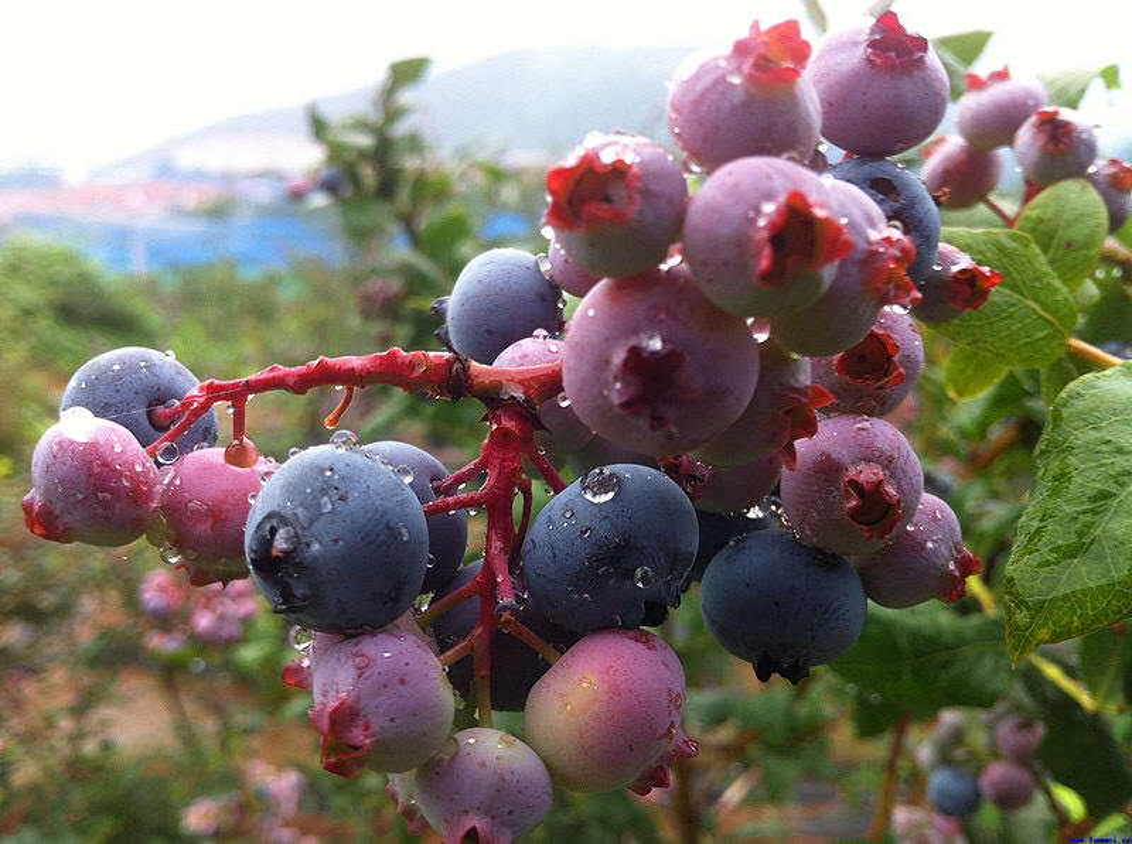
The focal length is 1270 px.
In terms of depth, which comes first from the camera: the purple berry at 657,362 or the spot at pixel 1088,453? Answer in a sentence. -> The purple berry at 657,362 is closest.
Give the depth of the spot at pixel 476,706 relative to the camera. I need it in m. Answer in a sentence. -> The camera is 0.120 m from the spot at pixel 476,706.
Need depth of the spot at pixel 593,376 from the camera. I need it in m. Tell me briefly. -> Around 0.103 m.
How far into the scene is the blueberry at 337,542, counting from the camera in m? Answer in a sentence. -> It's roughly 0.109 m from the lens.
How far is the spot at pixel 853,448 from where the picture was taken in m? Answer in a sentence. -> I'd say 0.119 m.
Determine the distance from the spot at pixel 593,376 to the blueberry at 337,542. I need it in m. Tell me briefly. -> Somewhere around 0.026 m.
